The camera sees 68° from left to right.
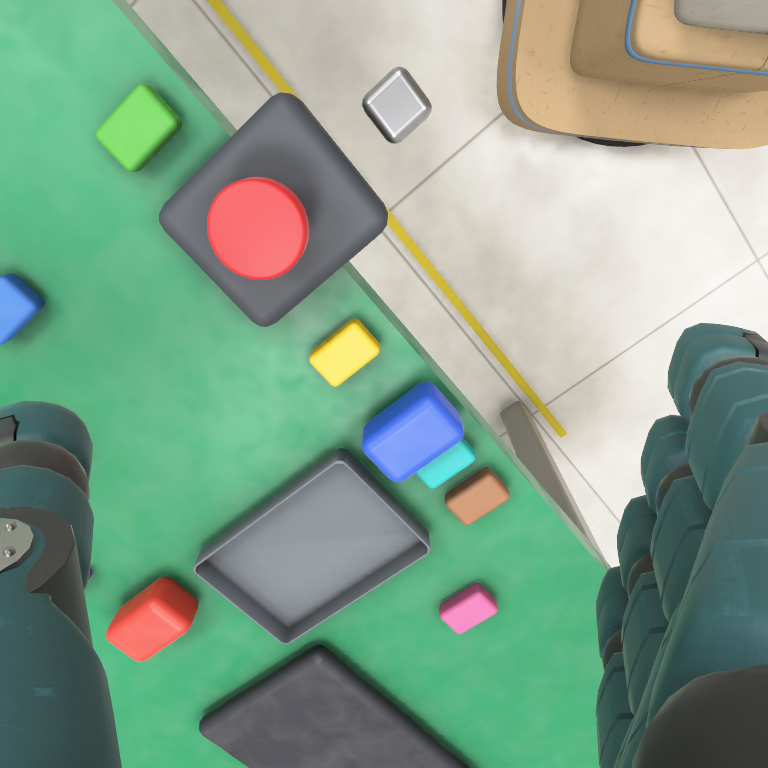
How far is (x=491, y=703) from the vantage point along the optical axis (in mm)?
741

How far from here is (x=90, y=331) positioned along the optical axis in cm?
53.8

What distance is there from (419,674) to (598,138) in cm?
99.7

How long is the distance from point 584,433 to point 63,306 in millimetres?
1224

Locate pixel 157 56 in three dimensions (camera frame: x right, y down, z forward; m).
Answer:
(-0.178, -0.258, 0.447)

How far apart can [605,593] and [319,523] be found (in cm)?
46.9

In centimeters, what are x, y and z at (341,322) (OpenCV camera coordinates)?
(-4.0, -5.8, 53.4)

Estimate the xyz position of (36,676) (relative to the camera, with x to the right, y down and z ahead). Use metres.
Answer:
(-0.051, 0.043, 0.084)

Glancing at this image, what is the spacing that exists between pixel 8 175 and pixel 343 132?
2.580 ft

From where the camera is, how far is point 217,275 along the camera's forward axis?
467mm

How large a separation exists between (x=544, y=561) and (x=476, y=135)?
872mm

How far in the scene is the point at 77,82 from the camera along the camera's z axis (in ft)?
1.490

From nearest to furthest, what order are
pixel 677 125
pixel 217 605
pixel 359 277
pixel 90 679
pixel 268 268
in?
pixel 90 679 < pixel 268 268 < pixel 359 277 < pixel 217 605 < pixel 677 125

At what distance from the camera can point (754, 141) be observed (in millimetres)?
976

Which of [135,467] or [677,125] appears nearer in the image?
[135,467]

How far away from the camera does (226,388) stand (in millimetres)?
561

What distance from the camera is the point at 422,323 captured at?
131.6cm

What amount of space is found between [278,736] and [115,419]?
1.517 feet

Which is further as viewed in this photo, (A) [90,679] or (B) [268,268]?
(B) [268,268]

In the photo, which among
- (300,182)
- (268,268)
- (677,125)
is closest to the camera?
(268,268)

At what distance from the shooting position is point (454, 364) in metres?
1.356

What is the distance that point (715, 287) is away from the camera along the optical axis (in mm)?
1279

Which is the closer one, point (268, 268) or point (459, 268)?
point (268, 268)
